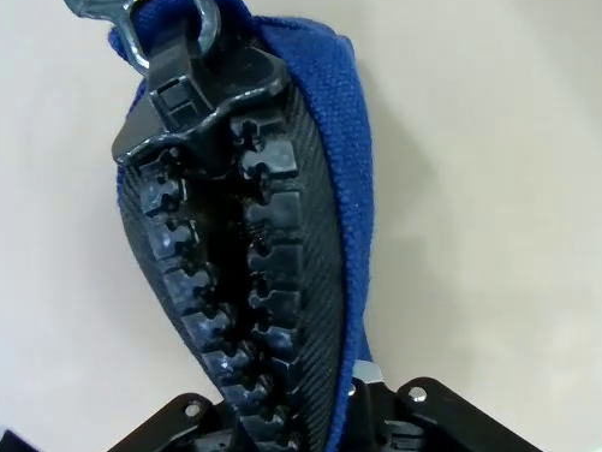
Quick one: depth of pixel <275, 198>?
Around 7.0 centimeters.

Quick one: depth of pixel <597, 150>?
Around 17.0 centimeters.

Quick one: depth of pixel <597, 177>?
Around 17.4 centimeters.

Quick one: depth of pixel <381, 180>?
Around 17.5 centimeters.

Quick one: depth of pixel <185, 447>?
Around 9.2 centimeters.

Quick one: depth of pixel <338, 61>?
Around 7.8 centimeters.

